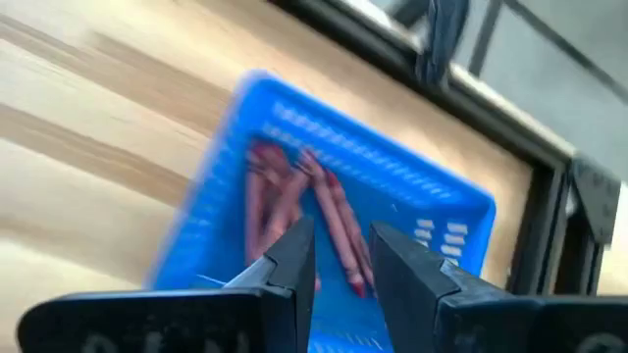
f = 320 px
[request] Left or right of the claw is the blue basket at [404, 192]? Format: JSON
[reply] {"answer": "right"}
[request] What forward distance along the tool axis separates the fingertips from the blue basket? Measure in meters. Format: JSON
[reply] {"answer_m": 0.097}
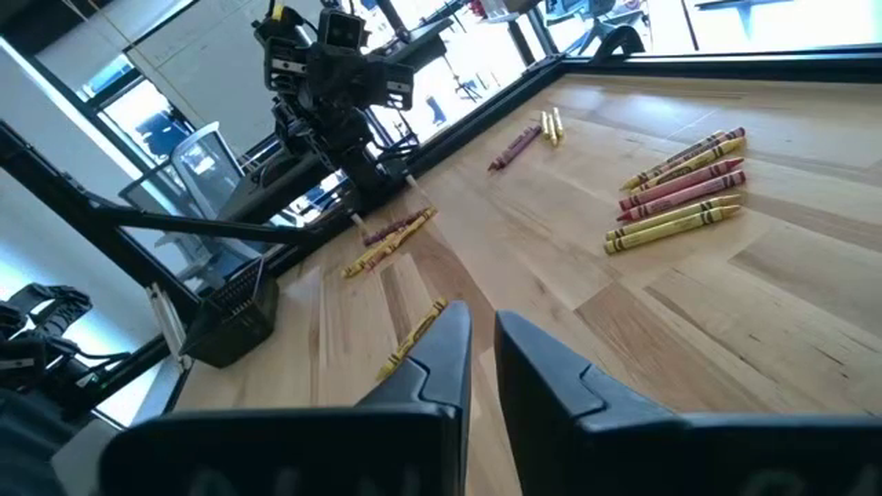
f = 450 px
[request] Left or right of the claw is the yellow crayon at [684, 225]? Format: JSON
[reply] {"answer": "right"}
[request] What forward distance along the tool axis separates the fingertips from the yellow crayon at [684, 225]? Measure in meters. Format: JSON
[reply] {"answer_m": 0.202}
